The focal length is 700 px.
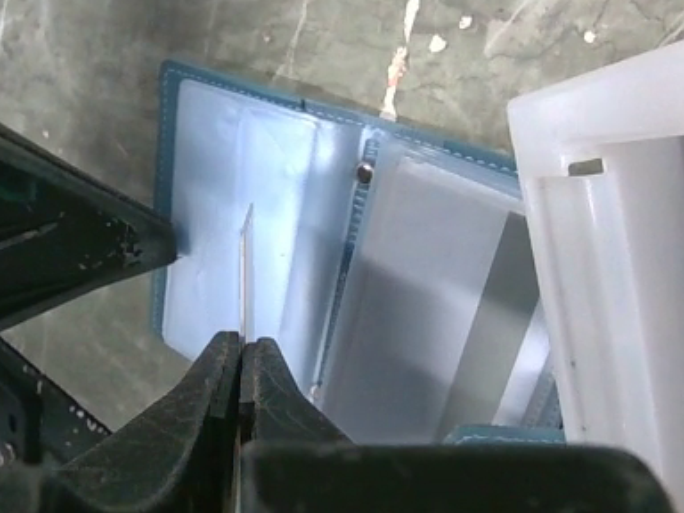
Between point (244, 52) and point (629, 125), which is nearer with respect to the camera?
point (629, 125)

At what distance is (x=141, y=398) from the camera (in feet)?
0.921

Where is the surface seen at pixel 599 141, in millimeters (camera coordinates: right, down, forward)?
(38, -17, 109)

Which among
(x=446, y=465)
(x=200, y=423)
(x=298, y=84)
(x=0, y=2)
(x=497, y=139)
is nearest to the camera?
(x=446, y=465)

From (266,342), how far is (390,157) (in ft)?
0.217

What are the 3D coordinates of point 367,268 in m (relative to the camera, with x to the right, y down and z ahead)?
(0.007, 0.003, 0.192)

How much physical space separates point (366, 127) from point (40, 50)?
0.504 feet

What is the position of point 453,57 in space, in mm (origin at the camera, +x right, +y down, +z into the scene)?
(27, -48, 174)

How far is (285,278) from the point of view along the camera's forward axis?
0.682 ft

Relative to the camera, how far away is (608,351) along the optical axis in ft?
0.413

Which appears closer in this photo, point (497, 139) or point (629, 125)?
point (629, 125)

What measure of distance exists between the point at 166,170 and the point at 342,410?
0.098 metres

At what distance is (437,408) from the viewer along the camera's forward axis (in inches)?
7.35

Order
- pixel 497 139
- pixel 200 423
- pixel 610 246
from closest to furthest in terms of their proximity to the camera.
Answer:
pixel 200 423 → pixel 610 246 → pixel 497 139

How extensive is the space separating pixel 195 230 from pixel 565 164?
13.9 cm

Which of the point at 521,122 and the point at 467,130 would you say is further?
the point at 467,130

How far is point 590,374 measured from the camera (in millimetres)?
133

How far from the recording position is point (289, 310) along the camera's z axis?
0.690 feet

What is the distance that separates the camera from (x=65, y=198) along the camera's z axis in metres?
0.200

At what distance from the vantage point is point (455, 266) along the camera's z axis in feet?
0.572

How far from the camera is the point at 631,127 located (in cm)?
9.4

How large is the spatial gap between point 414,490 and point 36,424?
340 millimetres

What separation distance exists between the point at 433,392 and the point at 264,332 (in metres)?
0.059
